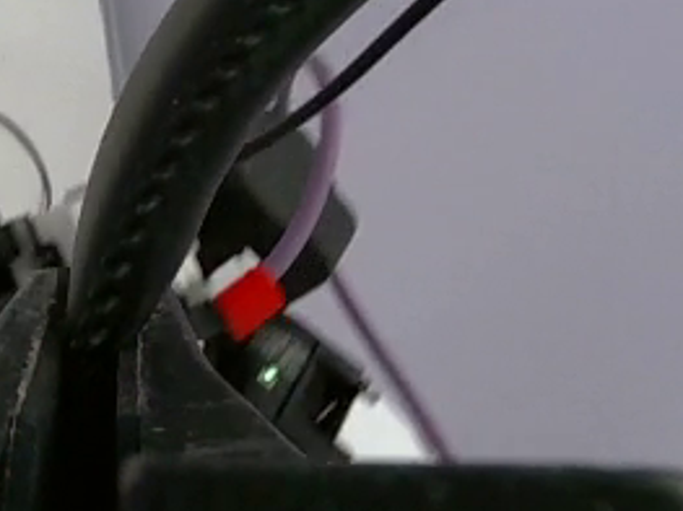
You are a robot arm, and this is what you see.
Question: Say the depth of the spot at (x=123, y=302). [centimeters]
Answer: 10.9 cm

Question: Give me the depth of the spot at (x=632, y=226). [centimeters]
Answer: 81.0 cm

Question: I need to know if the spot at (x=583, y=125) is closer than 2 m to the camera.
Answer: yes

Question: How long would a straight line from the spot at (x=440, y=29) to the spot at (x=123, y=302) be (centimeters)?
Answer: 79.0 cm

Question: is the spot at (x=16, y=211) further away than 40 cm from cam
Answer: yes

